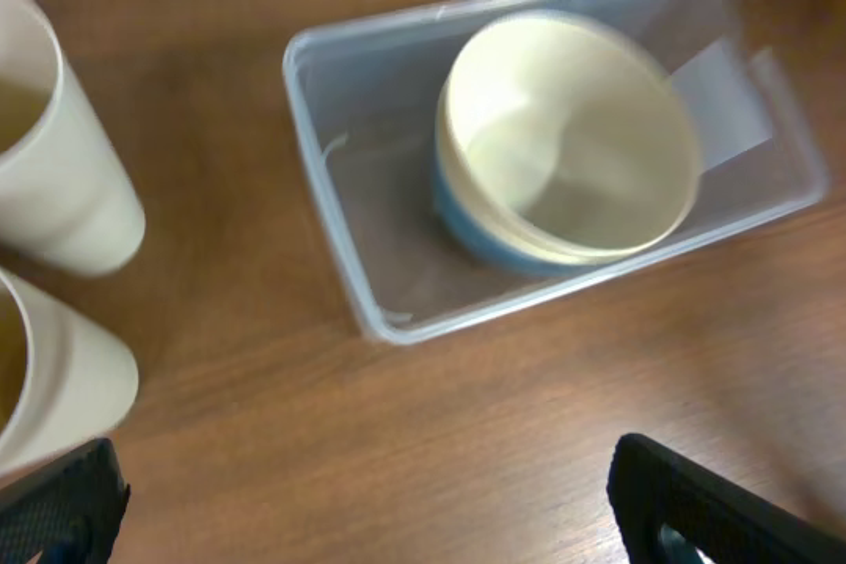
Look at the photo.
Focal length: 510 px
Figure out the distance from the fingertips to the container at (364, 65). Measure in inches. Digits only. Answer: 11.4
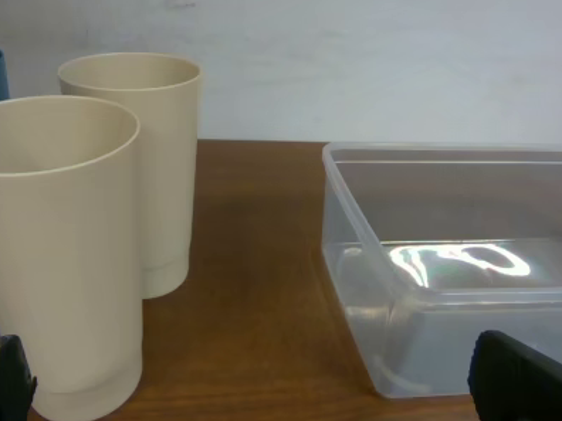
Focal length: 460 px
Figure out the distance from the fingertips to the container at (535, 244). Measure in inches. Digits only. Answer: 17.6
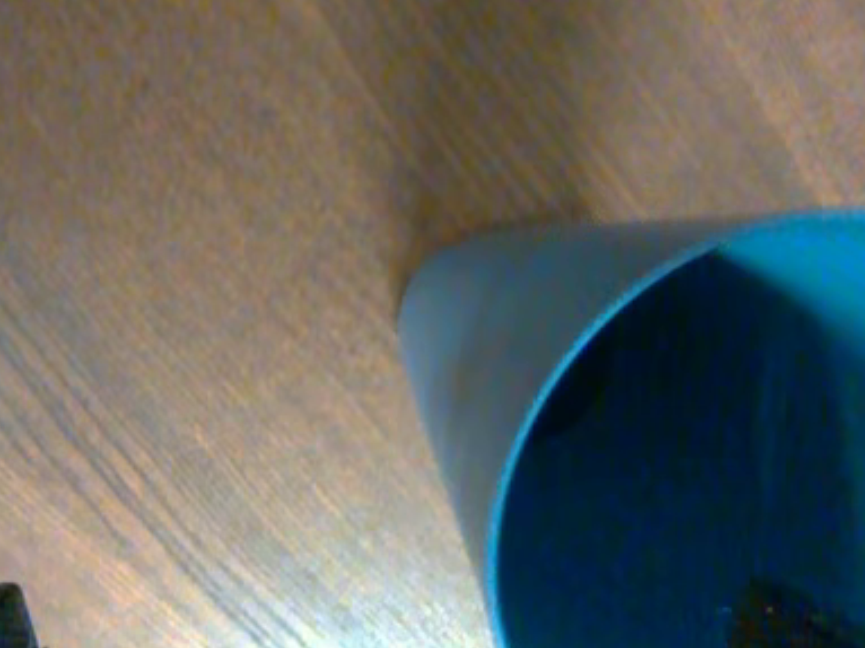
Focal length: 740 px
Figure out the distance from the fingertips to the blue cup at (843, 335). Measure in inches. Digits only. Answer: 4.5
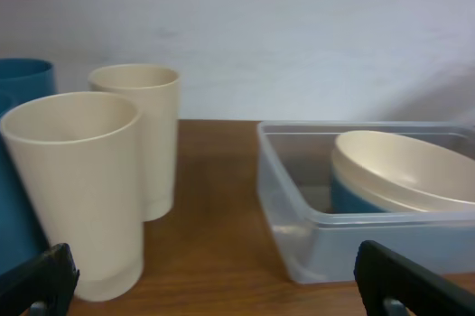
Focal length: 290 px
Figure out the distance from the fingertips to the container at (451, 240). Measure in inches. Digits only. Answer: 10.7
